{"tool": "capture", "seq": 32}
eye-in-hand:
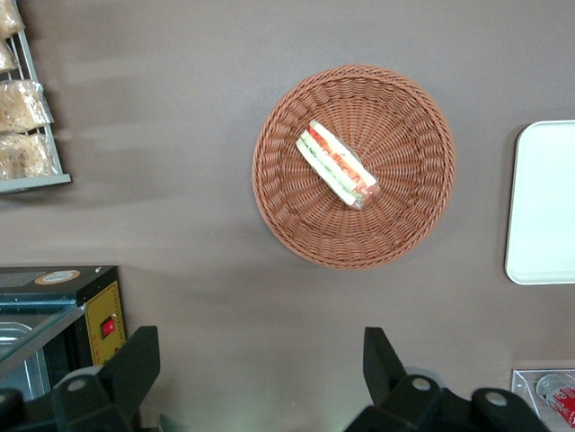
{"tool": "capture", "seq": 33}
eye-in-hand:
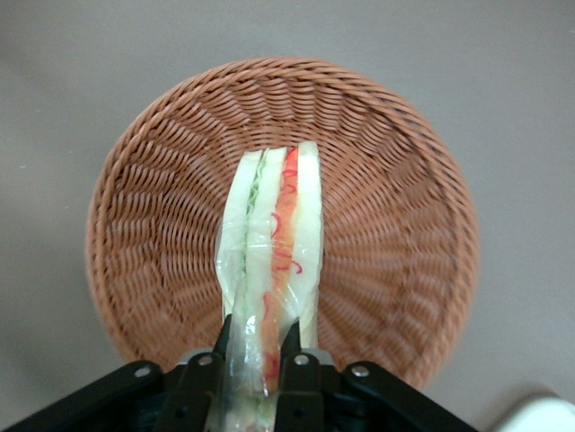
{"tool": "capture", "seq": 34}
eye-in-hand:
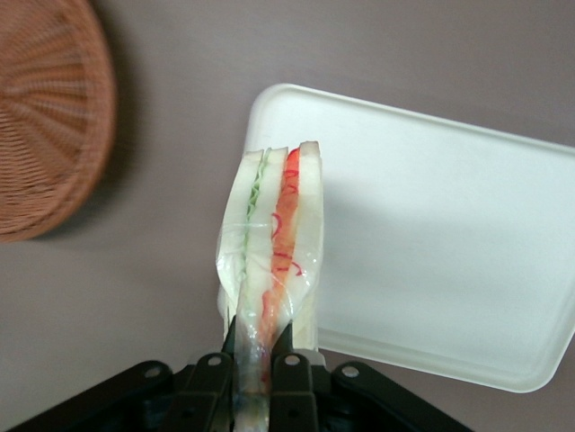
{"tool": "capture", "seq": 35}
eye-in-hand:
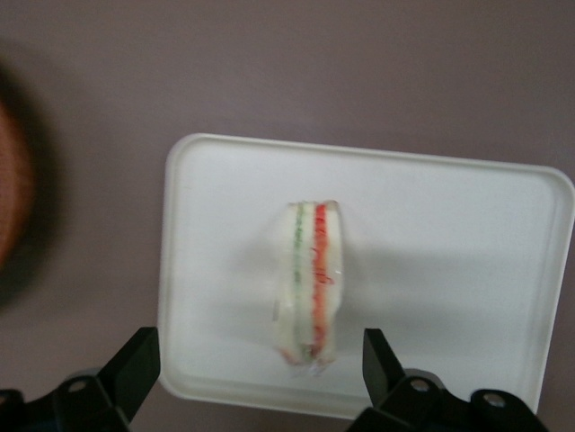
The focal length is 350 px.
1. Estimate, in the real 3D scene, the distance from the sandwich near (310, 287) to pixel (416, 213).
12.7 cm
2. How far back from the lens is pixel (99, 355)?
36.8 cm
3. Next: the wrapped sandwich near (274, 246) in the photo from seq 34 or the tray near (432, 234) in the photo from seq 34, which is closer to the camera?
the wrapped sandwich
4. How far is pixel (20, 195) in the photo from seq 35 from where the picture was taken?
29.8 cm
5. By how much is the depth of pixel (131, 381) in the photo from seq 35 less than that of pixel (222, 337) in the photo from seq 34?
28.7 cm
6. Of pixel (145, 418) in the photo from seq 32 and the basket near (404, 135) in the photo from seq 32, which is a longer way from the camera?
pixel (145, 418) in the photo from seq 32
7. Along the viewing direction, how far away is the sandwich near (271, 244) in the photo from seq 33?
15.7 cm
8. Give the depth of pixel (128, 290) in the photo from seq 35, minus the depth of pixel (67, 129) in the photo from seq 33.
4.7 cm
